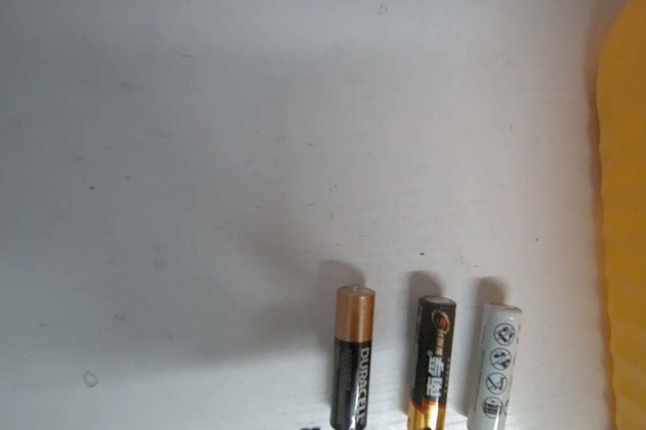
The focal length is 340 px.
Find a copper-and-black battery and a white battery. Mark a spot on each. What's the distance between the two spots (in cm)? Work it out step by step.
Copper-and-black battery: pixel (351, 367), depth ≈ 11.9 cm
White battery: pixel (495, 370), depth ≈ 12.7 cm
Gap in the image plane ≈ 5.4 cm
Depth gap = 12.7 − 11.9 = 0.8 cm
Straight-line distance = √(gap in the image plane² + depth gap²) = √(5.4² + 0.8²) = 5.5 cm
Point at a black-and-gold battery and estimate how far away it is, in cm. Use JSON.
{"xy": [432, 363], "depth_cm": 12.3}
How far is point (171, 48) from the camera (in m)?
0.111
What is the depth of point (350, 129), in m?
0.122
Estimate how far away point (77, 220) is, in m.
0.112
